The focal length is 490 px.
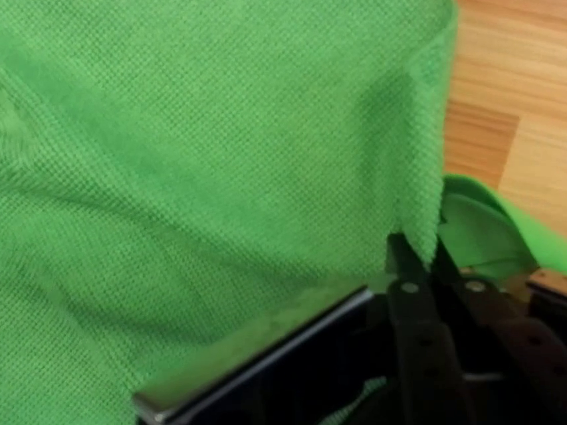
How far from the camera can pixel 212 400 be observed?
89 mm

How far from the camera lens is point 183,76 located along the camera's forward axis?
190 mm

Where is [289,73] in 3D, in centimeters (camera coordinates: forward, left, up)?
(18.4, -0.3, 5.2)

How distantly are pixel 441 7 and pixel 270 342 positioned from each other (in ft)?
0.427

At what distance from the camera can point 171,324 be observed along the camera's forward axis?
18.9 centimetres

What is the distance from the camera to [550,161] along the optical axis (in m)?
0.169

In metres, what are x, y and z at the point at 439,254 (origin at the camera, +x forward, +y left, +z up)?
(0.146, -0.048, -0.013)

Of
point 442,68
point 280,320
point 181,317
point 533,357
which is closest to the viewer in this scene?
point 533,357

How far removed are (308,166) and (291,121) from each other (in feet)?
0.060

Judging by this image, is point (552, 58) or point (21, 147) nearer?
point (552, 58)

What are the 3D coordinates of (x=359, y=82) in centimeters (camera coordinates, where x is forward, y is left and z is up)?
(17.8, -2.8, 4.8)

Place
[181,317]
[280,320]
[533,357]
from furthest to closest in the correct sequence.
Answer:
[181,317], [280,320], [533,357]

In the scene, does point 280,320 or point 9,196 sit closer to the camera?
point 280,320

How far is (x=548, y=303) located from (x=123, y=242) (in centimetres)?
14.6

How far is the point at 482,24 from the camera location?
0.169 metres

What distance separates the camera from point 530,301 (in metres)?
0.120

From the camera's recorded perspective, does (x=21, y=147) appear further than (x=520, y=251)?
Yes

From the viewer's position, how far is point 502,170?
17.2cm

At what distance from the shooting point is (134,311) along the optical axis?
0.189m

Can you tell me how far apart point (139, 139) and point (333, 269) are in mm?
88

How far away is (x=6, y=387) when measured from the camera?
0.192m

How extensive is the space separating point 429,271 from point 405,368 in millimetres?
55

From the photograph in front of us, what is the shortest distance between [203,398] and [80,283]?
0.384 ft
